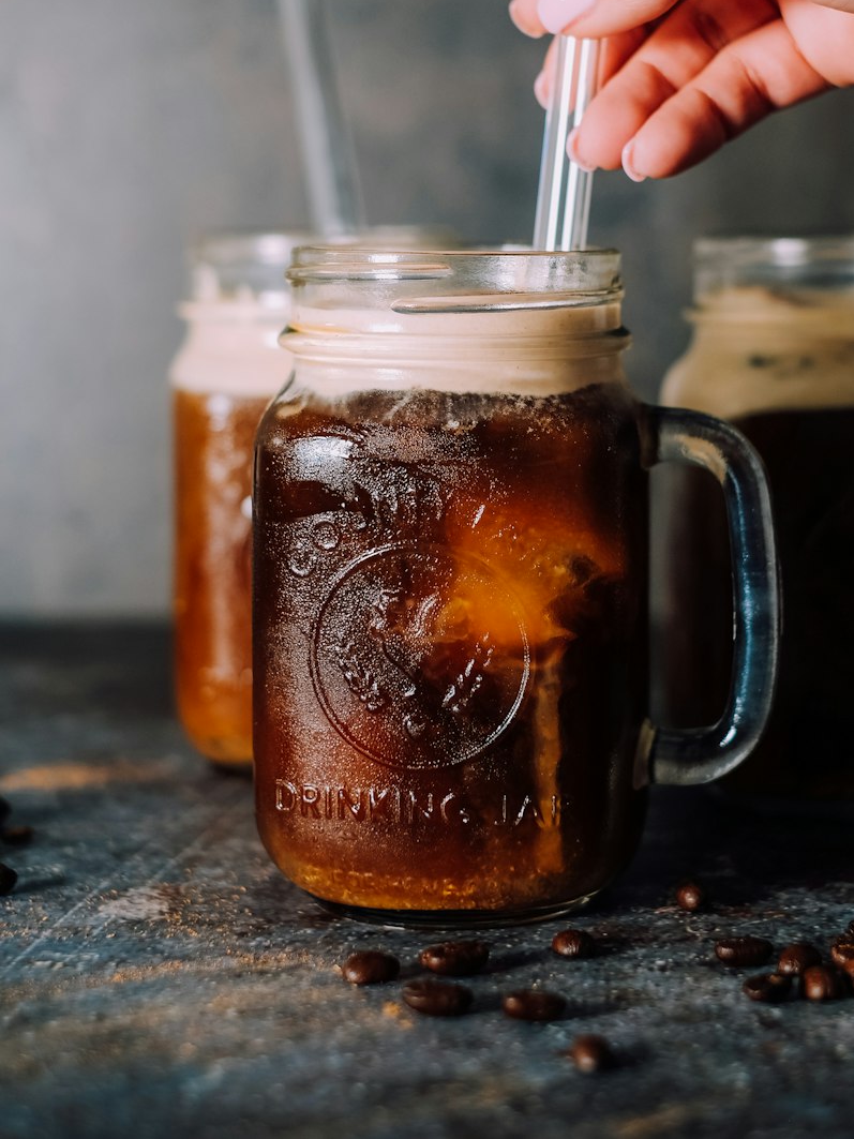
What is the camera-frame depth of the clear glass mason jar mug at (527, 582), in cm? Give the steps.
Edge pixels: (514, 248), (514, 920)
True size across the line of sight ≈ 12.4 cm
Size in the image = 920 - 248 = 672 px
Focal length ≈ 2230 px
Depth = focal length * true size / size in the image = 2230 * 12.4 / 672 = 41.1 cm
